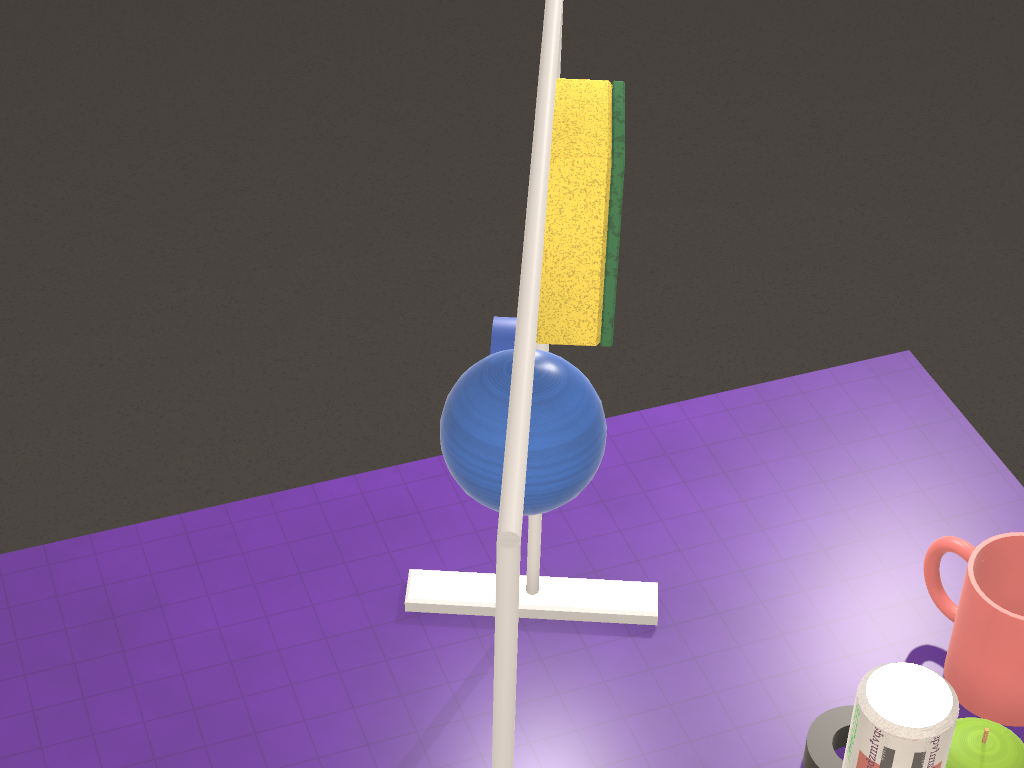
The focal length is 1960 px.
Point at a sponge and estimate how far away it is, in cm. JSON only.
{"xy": [583, 214], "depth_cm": 89.9}
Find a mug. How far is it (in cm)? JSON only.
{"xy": [984, 625], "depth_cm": 114.9}
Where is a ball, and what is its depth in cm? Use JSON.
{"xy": [552, 431], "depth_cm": 75.3}
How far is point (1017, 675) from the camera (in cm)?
115.6
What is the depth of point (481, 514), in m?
1.318
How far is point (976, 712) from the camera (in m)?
1.188
